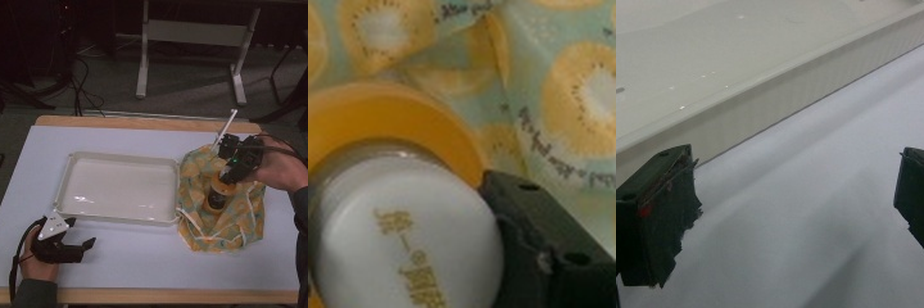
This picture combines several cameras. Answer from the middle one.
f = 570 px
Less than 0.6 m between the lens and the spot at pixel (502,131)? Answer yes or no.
yes
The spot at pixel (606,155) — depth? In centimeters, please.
Depth: 23.5 cm.
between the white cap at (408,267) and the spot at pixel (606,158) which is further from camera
Probably the spot at pixel (606,158).
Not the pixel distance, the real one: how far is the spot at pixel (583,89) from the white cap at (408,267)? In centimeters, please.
My estimate is 16.4 cm.
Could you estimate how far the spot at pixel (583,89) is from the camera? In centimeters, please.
Looks like 23.8 cm.
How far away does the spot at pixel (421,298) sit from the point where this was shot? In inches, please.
I'd say 3.5 in.
